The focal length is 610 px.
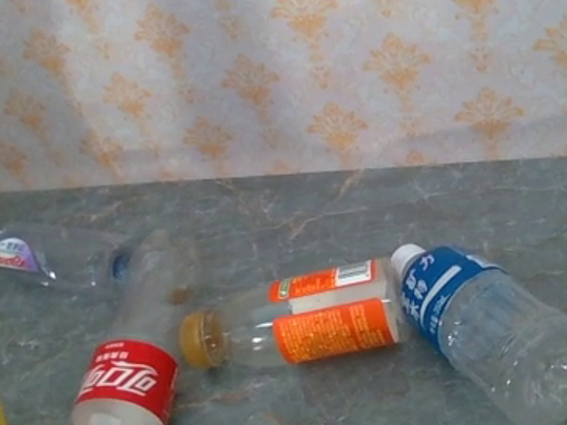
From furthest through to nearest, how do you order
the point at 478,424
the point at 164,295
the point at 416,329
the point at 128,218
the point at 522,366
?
1. the point at 128,218
2. the point at 164,295
3. the point at 416,329
4. the point at 478,424
5. the point at 522,366

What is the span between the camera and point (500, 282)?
1.166 feet

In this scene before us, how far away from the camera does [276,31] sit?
0.535 metres

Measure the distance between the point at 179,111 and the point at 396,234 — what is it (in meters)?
0.265

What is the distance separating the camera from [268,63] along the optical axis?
1.839 feet

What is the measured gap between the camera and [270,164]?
633mm

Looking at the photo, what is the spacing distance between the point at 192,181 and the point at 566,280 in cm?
38.8

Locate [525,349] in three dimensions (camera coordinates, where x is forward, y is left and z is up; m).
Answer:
(0.309, -0.124, -0.070)

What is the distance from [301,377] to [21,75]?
17.95 inches

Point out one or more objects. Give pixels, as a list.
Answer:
- clear bottle [49,257]

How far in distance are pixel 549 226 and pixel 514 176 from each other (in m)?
0.068

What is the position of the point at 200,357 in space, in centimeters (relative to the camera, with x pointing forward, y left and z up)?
(43.0, 5.8, -10.0)

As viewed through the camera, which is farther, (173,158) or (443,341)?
(173,158)

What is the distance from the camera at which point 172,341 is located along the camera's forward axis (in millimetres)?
447

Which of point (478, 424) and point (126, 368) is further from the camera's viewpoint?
point (126, 368)

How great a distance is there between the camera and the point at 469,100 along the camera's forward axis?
52.8cm

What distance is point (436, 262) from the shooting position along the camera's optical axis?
39.0 centimetres

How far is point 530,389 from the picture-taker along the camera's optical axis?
312 mm
